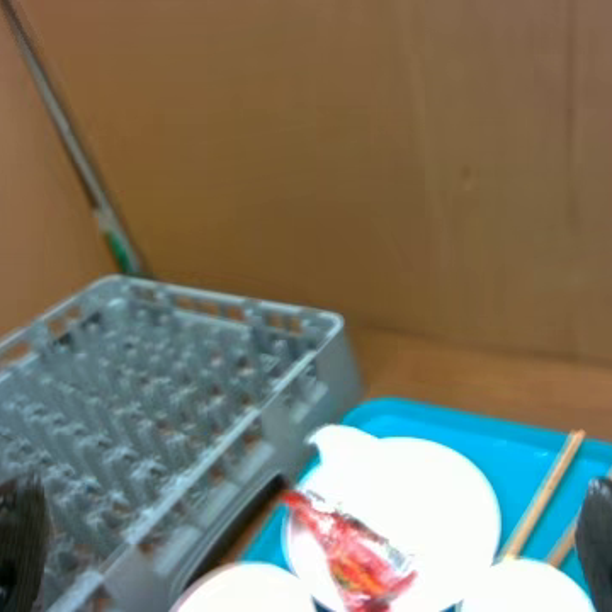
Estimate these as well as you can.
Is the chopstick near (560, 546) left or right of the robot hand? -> Right.
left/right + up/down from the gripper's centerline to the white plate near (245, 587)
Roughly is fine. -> Left by 0.05 m / down by 0.32 m.
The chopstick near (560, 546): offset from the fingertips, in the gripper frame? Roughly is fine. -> Right by 0.20 m / down by 0.29 m / forward by 0.25 m.
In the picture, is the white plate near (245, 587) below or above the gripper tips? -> Below.
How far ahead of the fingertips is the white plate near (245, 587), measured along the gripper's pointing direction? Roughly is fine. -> 0.23 m.
